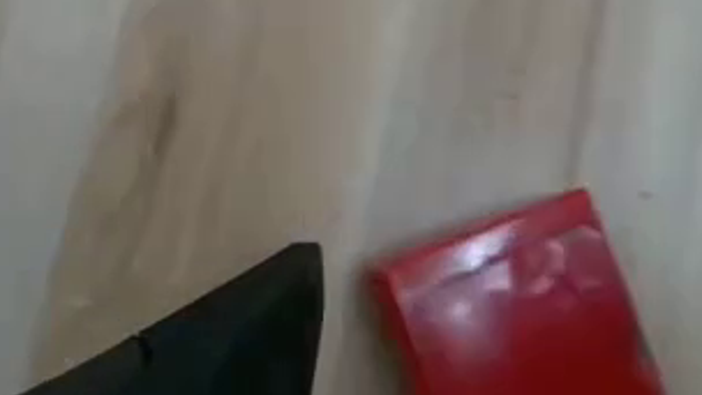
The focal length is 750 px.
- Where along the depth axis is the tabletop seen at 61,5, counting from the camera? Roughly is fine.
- 12 centimetres
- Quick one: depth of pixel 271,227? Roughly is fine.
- 12 centimetres
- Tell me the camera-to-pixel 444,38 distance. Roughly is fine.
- 13 centimetres
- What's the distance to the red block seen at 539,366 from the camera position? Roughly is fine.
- 11 centimetres
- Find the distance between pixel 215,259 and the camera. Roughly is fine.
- 12 centimetres
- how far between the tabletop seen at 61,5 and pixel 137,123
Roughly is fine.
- 2 centimetres
